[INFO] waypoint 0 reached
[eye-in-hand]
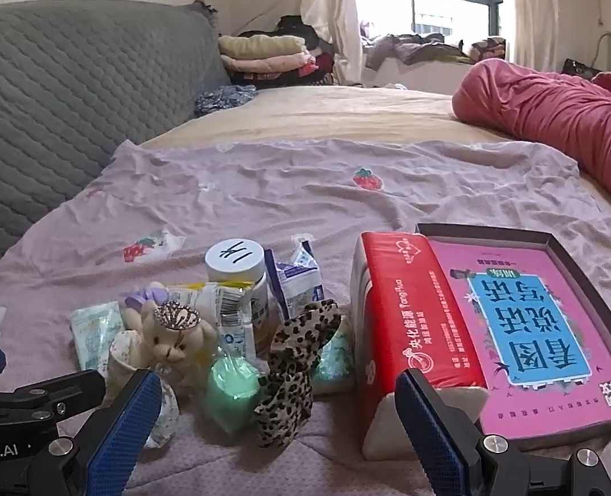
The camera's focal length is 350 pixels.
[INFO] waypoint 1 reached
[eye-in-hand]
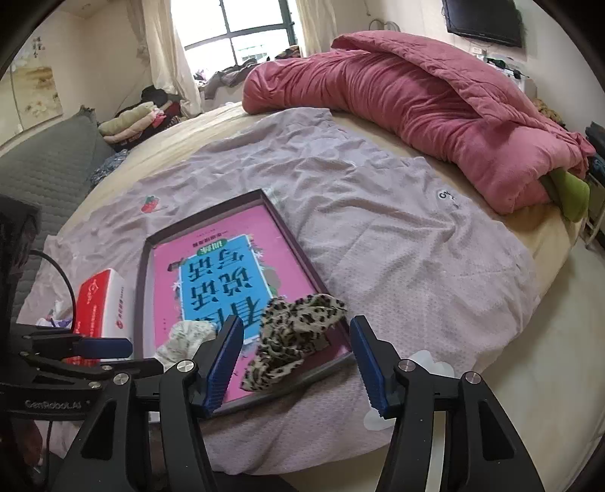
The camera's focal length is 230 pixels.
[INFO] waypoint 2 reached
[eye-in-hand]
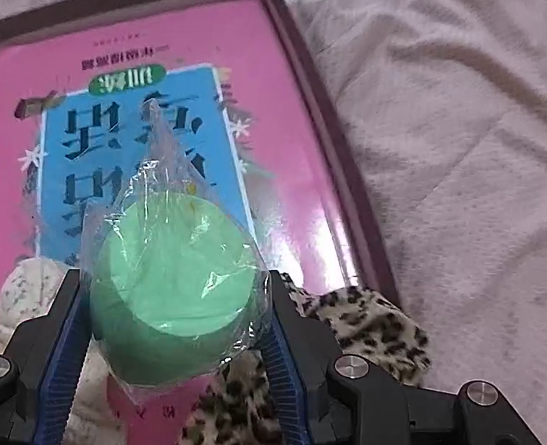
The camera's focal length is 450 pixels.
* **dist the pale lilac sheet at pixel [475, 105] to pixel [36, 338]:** 10.2 in
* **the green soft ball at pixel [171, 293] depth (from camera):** 3.8 in
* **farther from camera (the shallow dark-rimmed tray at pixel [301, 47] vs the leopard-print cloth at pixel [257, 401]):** the shallow dark-rimmed tray
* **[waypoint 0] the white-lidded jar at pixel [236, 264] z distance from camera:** 10.8 in
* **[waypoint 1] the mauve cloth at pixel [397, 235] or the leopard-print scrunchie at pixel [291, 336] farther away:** the mauve cloth
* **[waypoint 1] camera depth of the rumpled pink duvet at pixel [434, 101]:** 13.8 in
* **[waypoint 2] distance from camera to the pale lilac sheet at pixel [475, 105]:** 9.8 in
